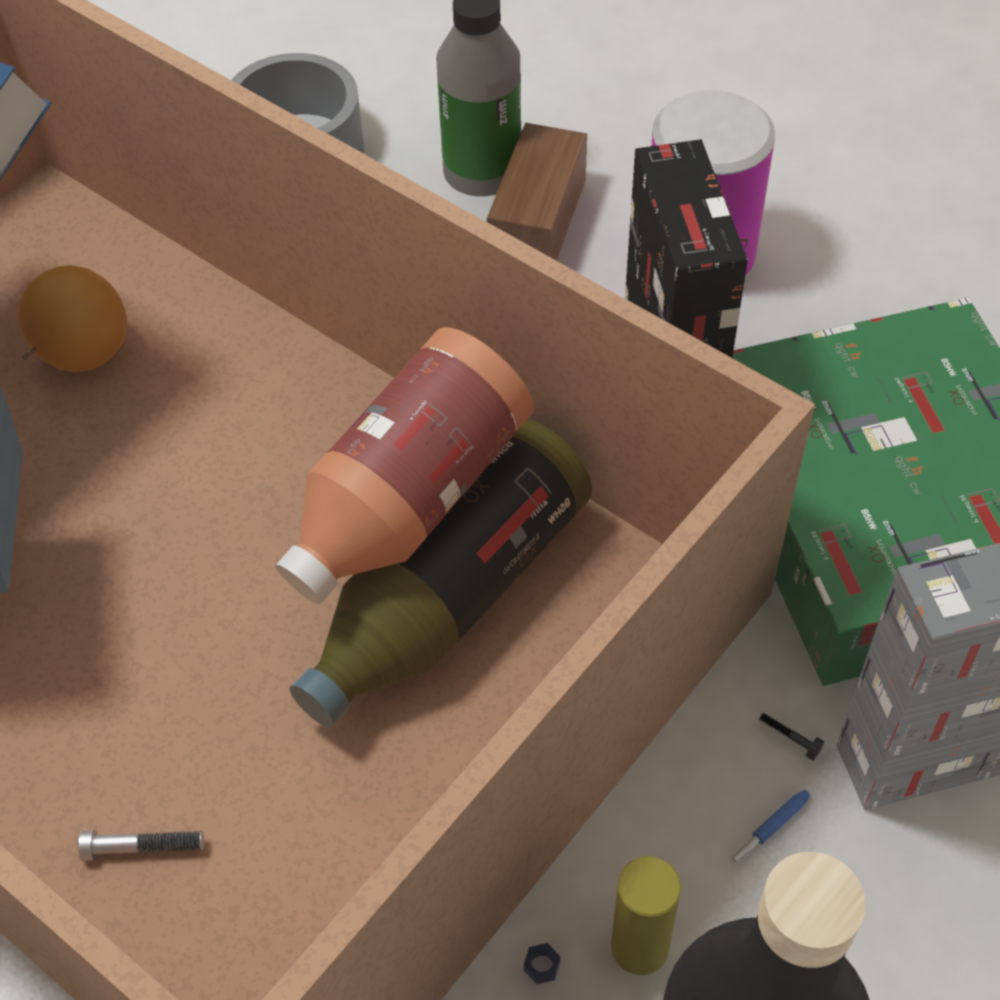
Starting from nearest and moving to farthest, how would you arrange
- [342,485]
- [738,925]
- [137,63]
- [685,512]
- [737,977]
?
[737,977] < [738,925] < [342,485] < [685,512] < [137,63]

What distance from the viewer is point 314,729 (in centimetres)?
84.1

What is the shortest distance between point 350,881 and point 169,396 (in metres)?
0.341

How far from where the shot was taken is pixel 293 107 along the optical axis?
1124mm

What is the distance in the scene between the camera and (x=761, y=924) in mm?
482

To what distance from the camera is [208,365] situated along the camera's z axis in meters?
0.990

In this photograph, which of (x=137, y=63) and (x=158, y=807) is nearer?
(x=158, y=807)

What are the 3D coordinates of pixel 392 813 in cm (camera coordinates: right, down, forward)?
(-5.5, 16.1, 81.2)

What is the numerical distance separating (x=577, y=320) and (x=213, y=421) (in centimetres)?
26.7

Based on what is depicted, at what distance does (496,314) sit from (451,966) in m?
0.341

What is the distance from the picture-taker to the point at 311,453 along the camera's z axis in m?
0.949

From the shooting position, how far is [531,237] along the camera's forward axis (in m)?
1.009

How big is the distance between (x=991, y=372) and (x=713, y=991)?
0.488 metres

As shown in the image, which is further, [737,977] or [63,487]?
[63,487]

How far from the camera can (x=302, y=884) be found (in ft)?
2.594

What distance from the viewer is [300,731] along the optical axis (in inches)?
33.08

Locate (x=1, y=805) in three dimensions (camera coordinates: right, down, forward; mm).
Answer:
(-259, 158, 818)
